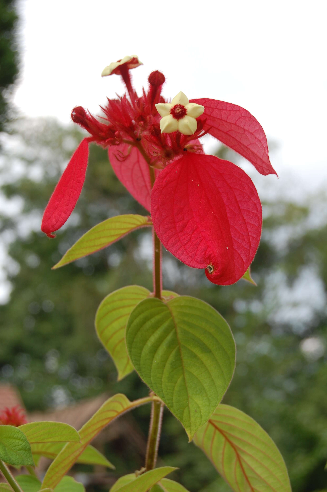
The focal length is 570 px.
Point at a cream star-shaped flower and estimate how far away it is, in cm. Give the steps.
Position in the image: (179, 115)
Edge pixels: (161, 118), (202, 112)
Size in the image = sqrt((202 - 161)^2 + (118 - 112)^2) = 41 px
True size ≈ 2.1 cm
Distance = focal length * true size / size in the image = 570 * 2.1 / 41 = 29.2 cm
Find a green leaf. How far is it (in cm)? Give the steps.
Position in the image: (183, 355)
Edge pixels: (156, 298), (209, 417)
Size in the image = sqrt((209 - 156)^2 + (417 - 298)^2) = 130 px
True size ≈ 6.6 cm
Distance = focal length * true size / size in the image = 570 * 6.6 / 130 = 28.9 cm
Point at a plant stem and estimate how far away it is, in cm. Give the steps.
Position in the image: (158, 288)
Edge pixels: (138, 142), (153, 467)
Size in the image = sqrt((153 - 138)^2 + (467 - 142)^2) = 325 px
True size ≈ 18.5 cm
Distance = focal length * true size / size in the image = 570 * 18.5 / 325 = 32.4 cm
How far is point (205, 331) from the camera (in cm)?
30.0
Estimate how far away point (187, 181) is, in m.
0.284
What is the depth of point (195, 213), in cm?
28.3
